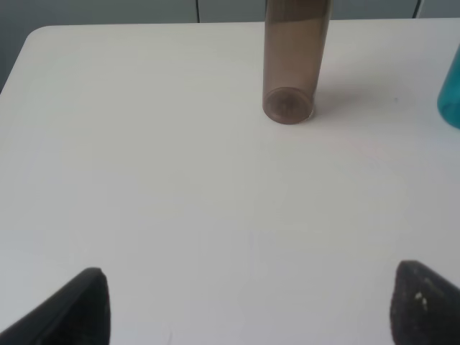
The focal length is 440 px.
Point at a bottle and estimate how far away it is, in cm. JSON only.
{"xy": [296, 23], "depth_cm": 40.9}
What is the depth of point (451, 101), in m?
0.49
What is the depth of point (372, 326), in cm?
36.7
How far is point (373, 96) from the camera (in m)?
0.55
